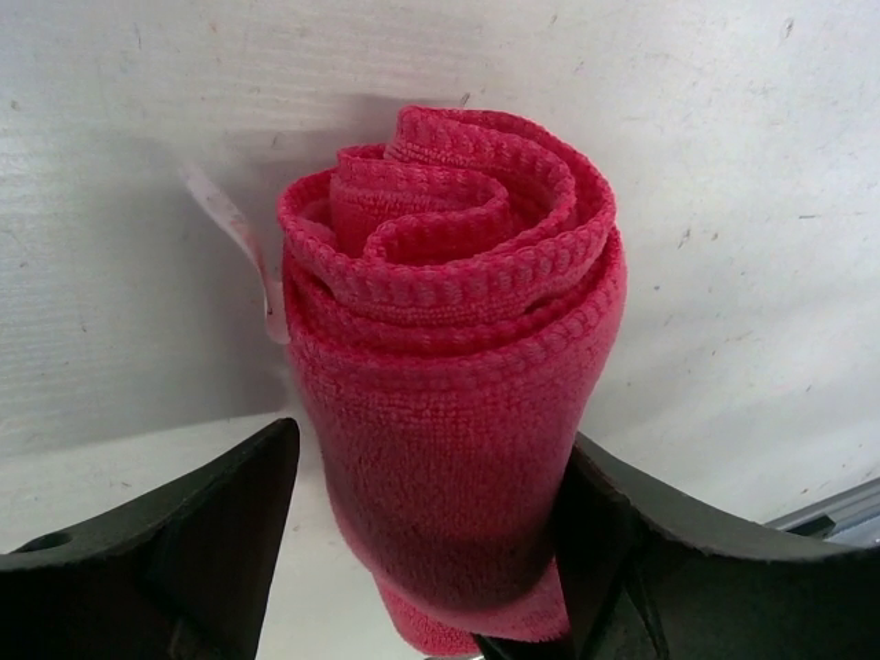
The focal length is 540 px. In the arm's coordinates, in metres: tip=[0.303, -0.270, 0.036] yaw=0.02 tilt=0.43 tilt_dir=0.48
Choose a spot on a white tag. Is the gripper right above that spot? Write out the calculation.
White tag: at (206, 193)
Going straight down, the gripper lands at: (419, 422)
Gap right in the image ≈ -0.039 m
Gap up in the image ≈ 0.063 m
Image right, in the arm's axes = (cos(yaw), sin(yaw)) = (cos(0.02), sin(0.02)) = (1.000, 0.020)
Image up, in the arm's axes = (-sin(yaw), cos(yaw)) = (-0.020, 1.000)
Move = gap right · image right + gap up · image up = -0.039 · (1.000, 0.020) + 0.063 · (-0.020, 1.000) = (-0.040, 0.062) m
Target = tip + move = (0.303, -0.270) + (-0.040, 0.062) = (0.263, -0.208) m
Distance to move = √((-0.040)² + 0.062²) = 0.074 m
Lined up (within 0.02 m)? 0.074 ≥ 0.02, so no
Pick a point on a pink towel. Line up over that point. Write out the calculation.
Pink towel: at (457, 271)
Going straight down, the gripper lands at: (419, 422)
Gap right in the image ≈ -0.007 m, ignoring height (the point only appears right of the landing spot because of the viewpoint)
Gap up in the image ≈ 0.071 m
Image right, in the arm's axes = (cos(yaw), sin(yaw)) = (cos(0.02), sin(0.02)) = (1.000, 0.020)
Image up, in the arm's axes = (-sin(yaw), cos(yaw)) = (-0.020, 1.000)
Move = gap right · image right + gap up · image up = -0.007 · (1.000, 0.020) + 0.071 · (-0.020, 1.000) = (-0.008, 0.071) m
Target = tip + move = (0.303, -0.270) + (-0.008, 0.071) = (0.295, -0.199) m
Distance to move = √((-0.008)² + 0.071²) = 0.071 m
Lined up already (within 0.02 m)? 0.071 ≥ 0.02, so no
